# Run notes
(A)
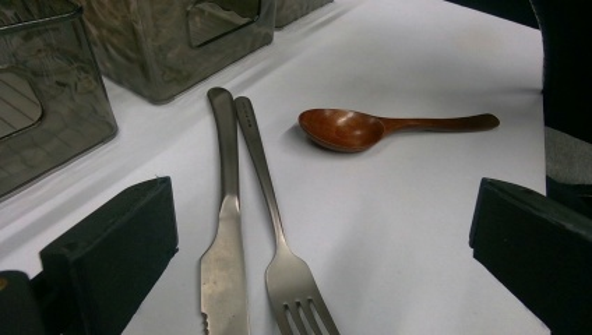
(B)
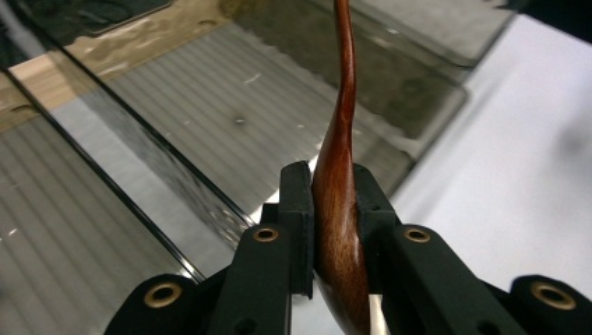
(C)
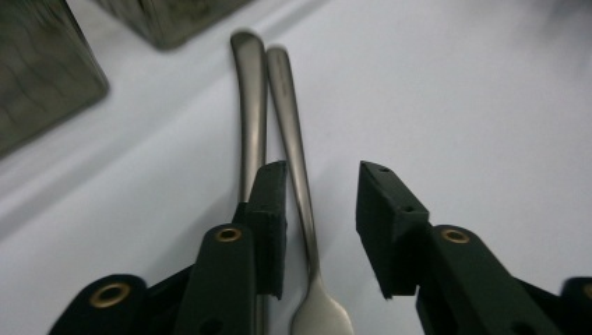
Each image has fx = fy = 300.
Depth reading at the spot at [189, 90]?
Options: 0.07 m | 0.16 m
0.16 m
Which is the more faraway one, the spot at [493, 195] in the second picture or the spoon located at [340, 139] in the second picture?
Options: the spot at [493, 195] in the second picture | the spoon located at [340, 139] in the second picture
the spot at [493, 195] in the second picture
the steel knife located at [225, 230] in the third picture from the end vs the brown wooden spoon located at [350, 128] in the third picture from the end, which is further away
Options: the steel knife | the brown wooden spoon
the brown wooden spoon
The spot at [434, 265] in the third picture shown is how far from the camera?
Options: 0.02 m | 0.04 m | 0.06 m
0.06 m
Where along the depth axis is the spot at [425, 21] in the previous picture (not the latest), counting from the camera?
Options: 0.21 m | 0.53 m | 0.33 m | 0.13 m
0.33 m
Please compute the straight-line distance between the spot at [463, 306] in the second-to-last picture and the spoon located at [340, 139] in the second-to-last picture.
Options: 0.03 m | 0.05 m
0.05 m
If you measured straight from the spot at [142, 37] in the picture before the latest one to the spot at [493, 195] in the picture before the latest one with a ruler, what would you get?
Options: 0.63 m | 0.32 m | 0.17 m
0.32 m
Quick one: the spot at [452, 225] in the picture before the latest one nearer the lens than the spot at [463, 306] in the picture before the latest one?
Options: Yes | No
No
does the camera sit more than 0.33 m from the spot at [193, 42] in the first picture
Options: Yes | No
No
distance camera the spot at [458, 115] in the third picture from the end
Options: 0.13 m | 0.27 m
0.27 m
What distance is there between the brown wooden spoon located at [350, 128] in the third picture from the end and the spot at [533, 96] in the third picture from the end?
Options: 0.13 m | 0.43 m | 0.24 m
0.24 m
